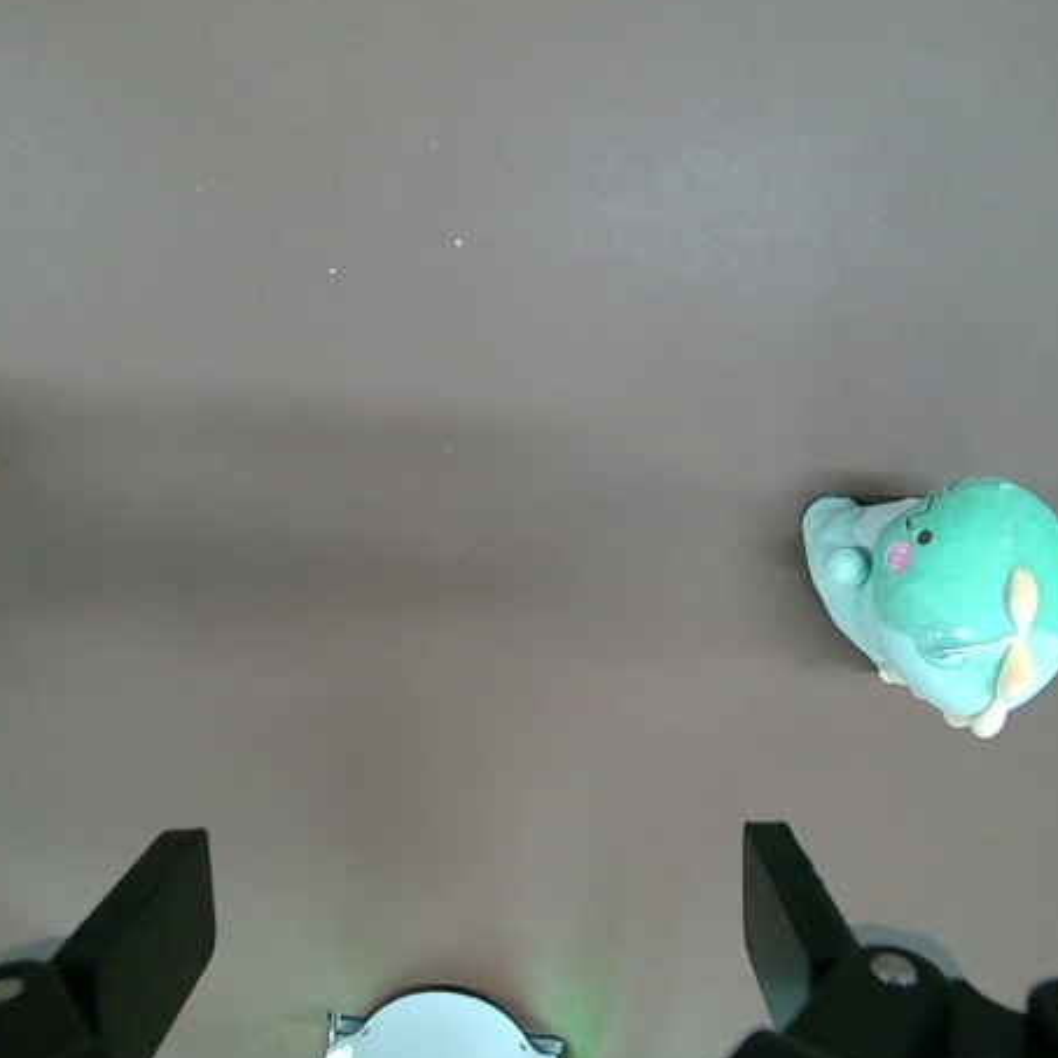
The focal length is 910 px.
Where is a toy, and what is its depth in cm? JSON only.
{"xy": [956, 585], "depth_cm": 44.4}
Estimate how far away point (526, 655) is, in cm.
64.2
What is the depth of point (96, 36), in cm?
55.6
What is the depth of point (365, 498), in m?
0.619
